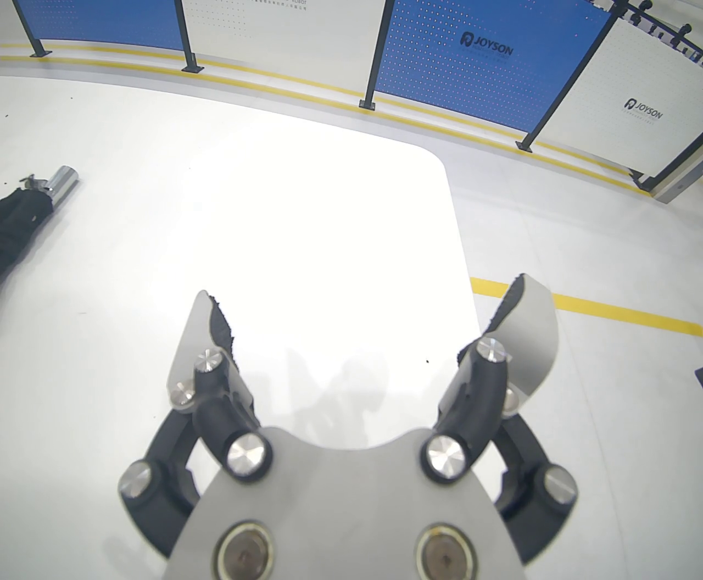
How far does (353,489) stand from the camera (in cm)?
5.3

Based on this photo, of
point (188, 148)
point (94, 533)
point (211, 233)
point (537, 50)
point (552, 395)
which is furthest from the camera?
point (537, 50)

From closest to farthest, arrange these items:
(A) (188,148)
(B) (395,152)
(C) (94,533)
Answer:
(C) (94,533) < (A) (188,148) < (B) (395,152)

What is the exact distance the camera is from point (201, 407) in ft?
0.231

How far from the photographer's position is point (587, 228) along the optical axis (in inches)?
65.80

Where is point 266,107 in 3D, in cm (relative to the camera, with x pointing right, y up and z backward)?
(-61.3, 127.0, -190.9)

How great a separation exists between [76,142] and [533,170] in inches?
98.99

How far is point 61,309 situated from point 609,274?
2.170m

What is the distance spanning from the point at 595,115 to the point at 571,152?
433mm

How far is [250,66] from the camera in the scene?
2.151 metres

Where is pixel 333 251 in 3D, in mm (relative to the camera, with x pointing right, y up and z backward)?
(-16, 29, -276)

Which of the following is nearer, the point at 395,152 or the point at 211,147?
the point at 211,147

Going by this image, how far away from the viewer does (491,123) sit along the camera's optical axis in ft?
7.178

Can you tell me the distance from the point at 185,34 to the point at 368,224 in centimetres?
279.8

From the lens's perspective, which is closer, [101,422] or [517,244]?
[101,422]

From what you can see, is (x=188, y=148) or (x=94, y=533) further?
(x=188, y=148)

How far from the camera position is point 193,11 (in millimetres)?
1794

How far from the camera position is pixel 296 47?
1.924 metres

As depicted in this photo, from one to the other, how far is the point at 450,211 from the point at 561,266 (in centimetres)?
151.5

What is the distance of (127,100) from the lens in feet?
1.178

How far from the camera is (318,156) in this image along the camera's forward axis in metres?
0.356

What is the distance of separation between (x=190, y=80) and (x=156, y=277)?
258.2 centimetres

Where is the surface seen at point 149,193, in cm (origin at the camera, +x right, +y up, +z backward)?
(-21.6, 9.3, -27.4)
